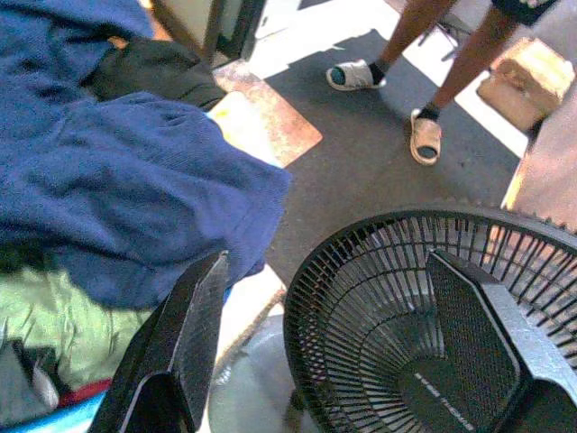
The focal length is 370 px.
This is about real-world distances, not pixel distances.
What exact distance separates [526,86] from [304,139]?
3.685 ft

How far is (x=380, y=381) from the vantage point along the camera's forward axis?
0.351 meters

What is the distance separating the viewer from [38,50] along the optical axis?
0.832 feet

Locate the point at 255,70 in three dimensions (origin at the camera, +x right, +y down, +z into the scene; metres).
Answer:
(-0.105, -0.447, 1.158)

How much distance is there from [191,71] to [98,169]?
0.431ft

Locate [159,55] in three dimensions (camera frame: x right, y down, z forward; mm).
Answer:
(-101, -122, 284)

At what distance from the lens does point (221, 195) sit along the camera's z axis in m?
0.233

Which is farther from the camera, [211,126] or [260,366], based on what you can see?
[260,366]

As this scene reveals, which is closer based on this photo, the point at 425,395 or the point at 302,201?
the point at 425,395

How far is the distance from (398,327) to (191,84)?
10.53 inches

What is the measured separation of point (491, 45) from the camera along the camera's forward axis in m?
1.051

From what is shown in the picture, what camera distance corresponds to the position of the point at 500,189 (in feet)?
4.444

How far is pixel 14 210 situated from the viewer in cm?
16.6

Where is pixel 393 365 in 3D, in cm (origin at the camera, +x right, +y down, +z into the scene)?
(9.6, 14.1, 33.4)

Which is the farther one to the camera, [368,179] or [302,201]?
[368,179]

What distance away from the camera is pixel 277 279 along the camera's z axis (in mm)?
626

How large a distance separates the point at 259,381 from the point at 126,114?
0.642 metres

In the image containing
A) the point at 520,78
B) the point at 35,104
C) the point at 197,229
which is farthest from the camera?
the point at 520,78

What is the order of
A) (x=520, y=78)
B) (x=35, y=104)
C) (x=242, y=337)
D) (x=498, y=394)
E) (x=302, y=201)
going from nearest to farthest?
(x=498, y=394)
(x=35, y=104)
(x=242, y=337)
(x=302, y=201)
(x=520, y=78)

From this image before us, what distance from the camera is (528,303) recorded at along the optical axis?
0.819 ft

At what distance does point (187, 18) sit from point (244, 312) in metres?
0.891

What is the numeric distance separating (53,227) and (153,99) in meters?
0.123

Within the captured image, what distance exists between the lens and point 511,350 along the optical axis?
0.069 meters
